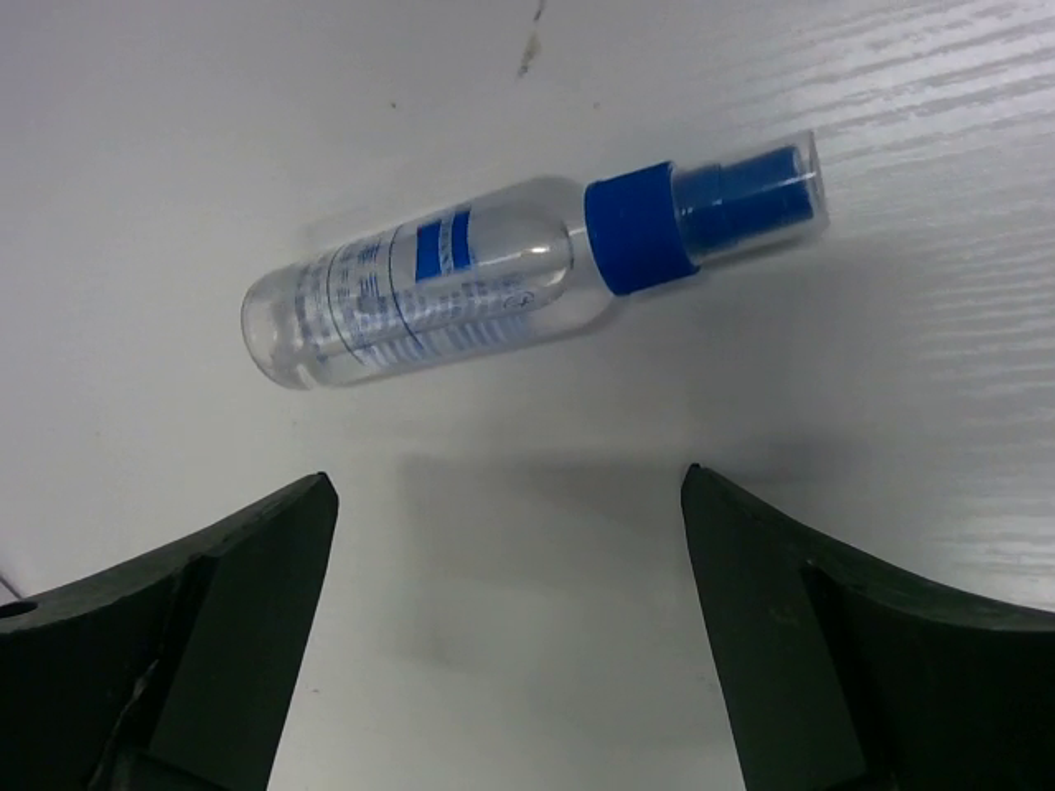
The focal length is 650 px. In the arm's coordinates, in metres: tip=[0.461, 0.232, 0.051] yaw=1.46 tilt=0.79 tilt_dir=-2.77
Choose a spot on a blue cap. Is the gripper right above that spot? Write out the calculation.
Blue cap: pixel (653, 221)
Spot straight below the gripper: (542, 462)
Offset right in the image ≈ 0.033 m
Offset up in the image ≈ 0.056 m
Image right, in the arm's axes = (cos(yaw), sin(yaw)) = (cos(1.46), sin(1.46)) = (0.111, 0.994)
Image up, in the arm's axes = (-sin(yaw), cos(yaw)) = (-0.994, 0.111)
Move = offset right × image right + offset up × image up = 0.033 × (0.111, 0.994) + 0.056 × (-0.994, 0.111) = (-0.052, 0.039) m
Goal = tip + move = (0.461, 0.232) + (-0.052, 0.039) = (0.409, 0.271) m
Distance to move = √((-0.052)² + 0.039²) = 0.065 m
Lined up (within 0.02 m)? 0.065 ≥ 0.02, so no
